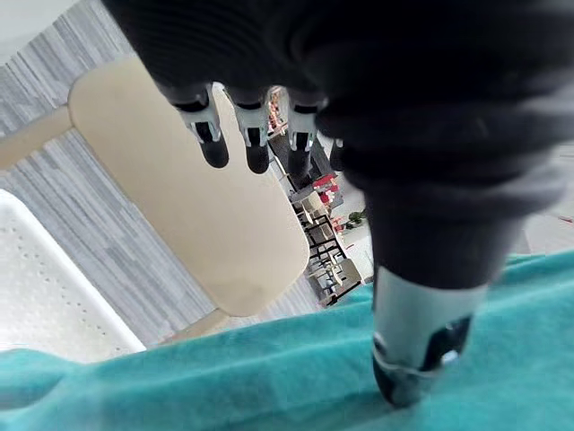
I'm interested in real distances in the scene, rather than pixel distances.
distance from pixel <234, 183> to pixel <169, 37>: 351 millimeters
depth of pixel <21, 290>: 256 millimeters
farther item, pixel <90, 195> vs pixel <166, 156>: Pixel <90, 195>
